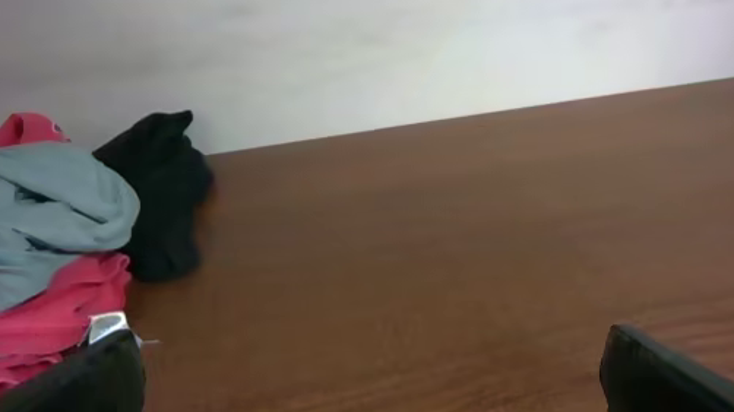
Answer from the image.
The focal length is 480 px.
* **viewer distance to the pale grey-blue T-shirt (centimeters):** 33.1
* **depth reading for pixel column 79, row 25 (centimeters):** 51.6
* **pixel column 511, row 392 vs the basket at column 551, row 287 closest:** No basket in this image.
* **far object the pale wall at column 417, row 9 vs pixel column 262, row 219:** pale wall at column 417, row 9
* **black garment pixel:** column 168, row 192
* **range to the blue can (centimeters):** Blue can not visible.
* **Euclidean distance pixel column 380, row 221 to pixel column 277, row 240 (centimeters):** 9.6
